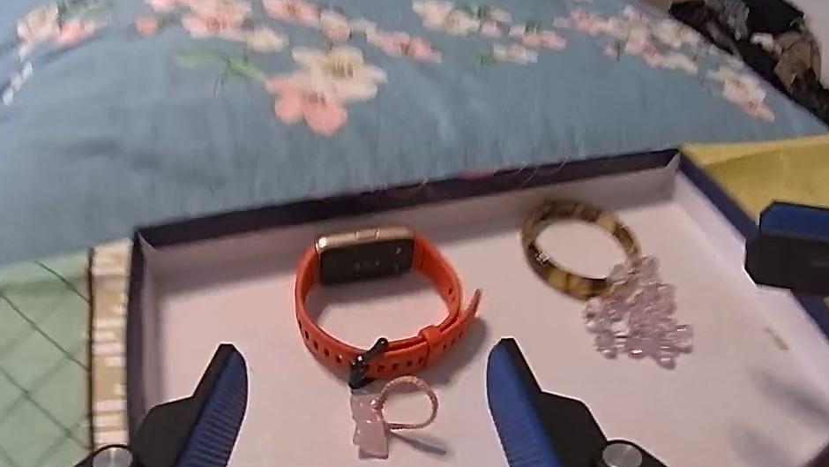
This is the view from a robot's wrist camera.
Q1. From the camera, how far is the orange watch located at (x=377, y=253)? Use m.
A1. 0.219 metres

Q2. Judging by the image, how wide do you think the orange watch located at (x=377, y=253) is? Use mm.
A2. 65 millimetres

